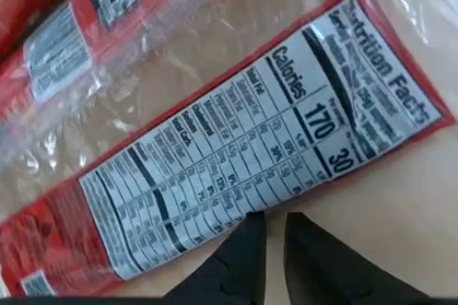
Would you say the nutrition label is wider than 80 mm?
Options: Yes | No
No
Horizontally speaking, does the nutrition label need to move left or right to be in the middle of the image?
Options: left | right
left
